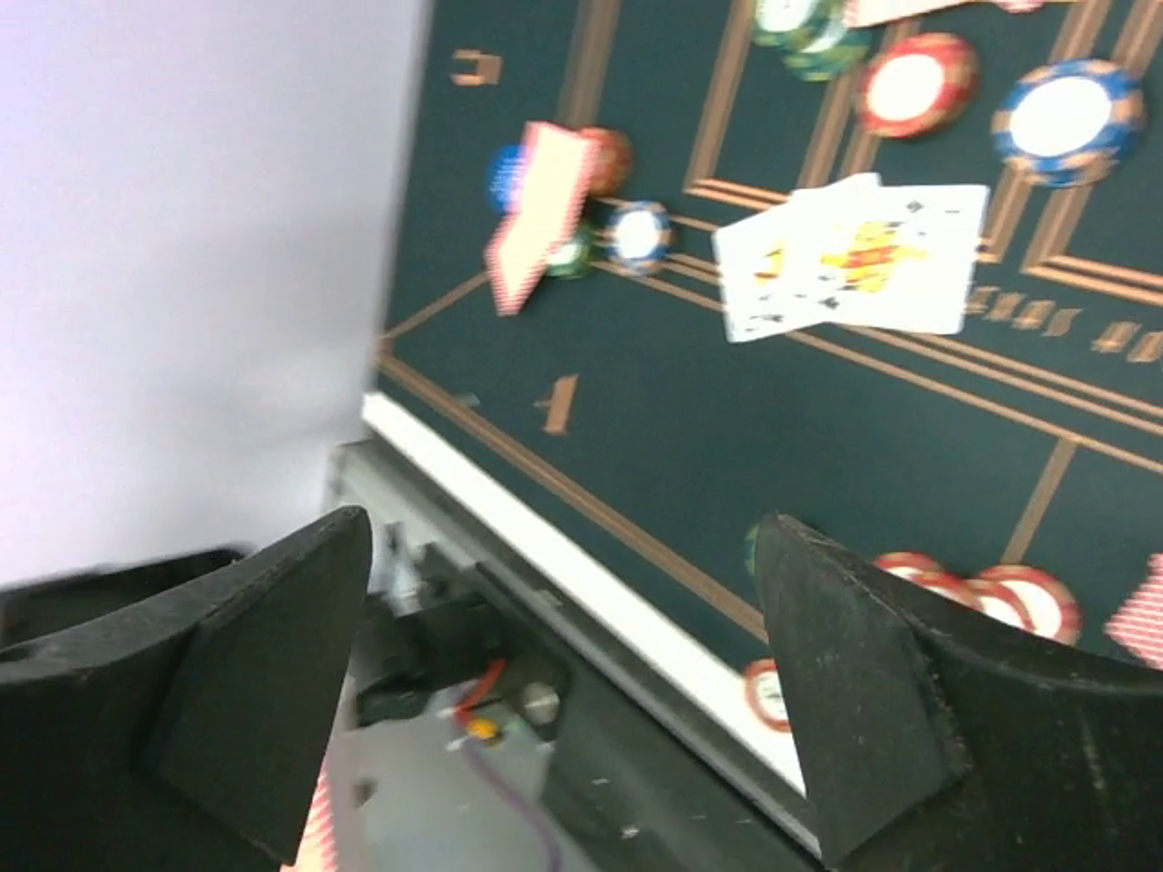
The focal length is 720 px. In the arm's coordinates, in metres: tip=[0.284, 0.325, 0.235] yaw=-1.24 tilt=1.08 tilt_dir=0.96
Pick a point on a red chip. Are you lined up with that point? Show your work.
Red chip: pixel (918, 82)
Going straight down, the gripper lands at: (968, 449)
Offset right in the image ≈ -0.020 m
Offset up in the image ≈ 0.156 m
Image right, in the arm's axes = (cos(yaw), sin(yaw)) = (cos(-1.24), sin(-1.24)) = (0.325, -0.946)
Image up, in the arm's axes = (-sin(yaw), cos(yaw)) = (0.946, 0.325)
Move = offset right × image right + offset up × image up = -0.020 × (0.325, -0.946) + 0.156 × (0.946, 0.325) = (0.141, 0.070) m
Goal = tip + move = (0.284, 0.325) + (0.141, 0.070) = (0.425, 0.395) m
Distance to move = √(0.141² + 0.070²) = 0.157 m
Lined up (within 0.02 m)? 0.157 ≥ 0.02, so no
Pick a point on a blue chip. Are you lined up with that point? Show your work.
Blue chip: pixel (506, 168)
Going straight down, the gripper lands at: (968, 449)
Offset right in the image ≈ -0.318 m
Offset up in the image ≈ 0.182 m
Image right, in the arm's axes = (cos(yaw), sin(yaw)) = (cos(-1.24), sin(-1.24)) = (0.325, -0.946)
Image up, in the arm's axes = (-sin(yaw), cos(yaw)) = (0.946, 0.325)
Move = offset right × image right + offset up × image up = -0.318 × (0.325, -0.946) + 0.182 × (0.946, 0.325) = (0.069, 0.360) m
Goal = tip + move = (0.284, 0.325) + (0.069, 0.360) = (0.353, 0.685) m
Distance to move = √(0.069² + 0.360²) = 0.367 m
Lined up (within 0.02 m)? 0.367 ≥ 0.02, so no
